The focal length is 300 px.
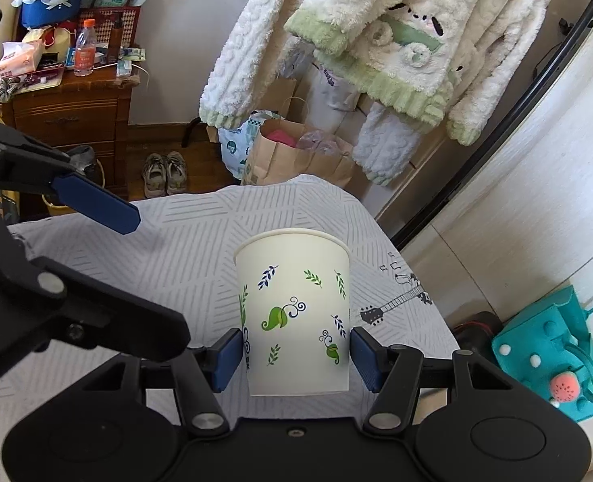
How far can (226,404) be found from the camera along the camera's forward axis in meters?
0.16

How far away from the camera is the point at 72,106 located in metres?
0.61

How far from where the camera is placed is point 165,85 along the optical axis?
1.07 m

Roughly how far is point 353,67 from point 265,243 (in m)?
0.46

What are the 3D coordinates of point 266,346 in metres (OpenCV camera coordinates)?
(-0.013, 0.046, 0.124)

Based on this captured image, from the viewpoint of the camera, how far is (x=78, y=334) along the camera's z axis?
0.06 metres

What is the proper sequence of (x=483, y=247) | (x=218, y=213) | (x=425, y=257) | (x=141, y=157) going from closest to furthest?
(x=218, y=213) < (x=483, y=247) < (x=425, y=257) < (x=141, y=157)

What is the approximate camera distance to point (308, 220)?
0.28 meters

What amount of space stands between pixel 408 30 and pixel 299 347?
1.663 feet

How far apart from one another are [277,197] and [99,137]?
81.2 centimetres

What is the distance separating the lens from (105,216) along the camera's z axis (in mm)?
144

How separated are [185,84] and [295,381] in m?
1.34

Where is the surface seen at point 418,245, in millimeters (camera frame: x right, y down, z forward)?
(357, 8, 828)

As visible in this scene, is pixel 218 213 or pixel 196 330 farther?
pixel 218 213

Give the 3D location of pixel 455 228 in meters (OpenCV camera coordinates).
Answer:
(0.426, -0.042, 0.727)

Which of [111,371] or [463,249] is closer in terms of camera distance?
[111,371]

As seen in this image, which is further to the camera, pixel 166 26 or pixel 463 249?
pixel 166 26

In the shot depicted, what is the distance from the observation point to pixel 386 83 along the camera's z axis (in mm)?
452

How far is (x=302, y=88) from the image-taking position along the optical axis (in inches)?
48.08

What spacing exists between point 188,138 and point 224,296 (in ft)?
4.29

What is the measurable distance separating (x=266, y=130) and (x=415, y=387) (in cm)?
93.9

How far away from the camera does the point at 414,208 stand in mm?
1075

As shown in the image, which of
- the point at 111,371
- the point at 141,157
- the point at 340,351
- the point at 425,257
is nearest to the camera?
the point at 111,371
